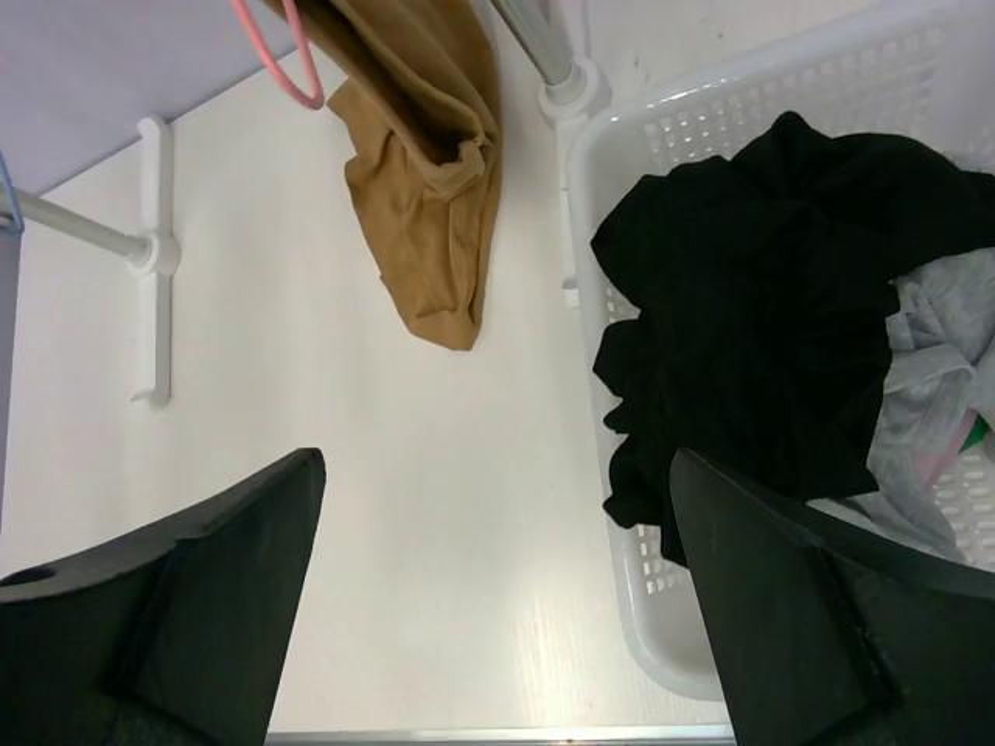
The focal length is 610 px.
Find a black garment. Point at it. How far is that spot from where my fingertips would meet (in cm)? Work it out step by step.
Where the fingertips would meet: at (496, 459), depth ≈ 14.9 cm
Black garment: at (754, 260), depth ≈ 27.3 cm
Ahead = object depth - fingertip depth = 27.3 - 14.9 = 12.4 cm
Right of the fingertips ≈ 11.5 cm
Down from the fingertips ≈ -7.3 cm
Straight-line distance = √(ahead² + right² + down²) = √(12.4² + 11.5² + (-7.3)²) = 18.4 cm
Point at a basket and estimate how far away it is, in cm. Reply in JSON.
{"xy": [899, 66], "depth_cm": 34.6}
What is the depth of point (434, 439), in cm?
51.9
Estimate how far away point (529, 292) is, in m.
0.505
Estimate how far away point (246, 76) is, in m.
0.714
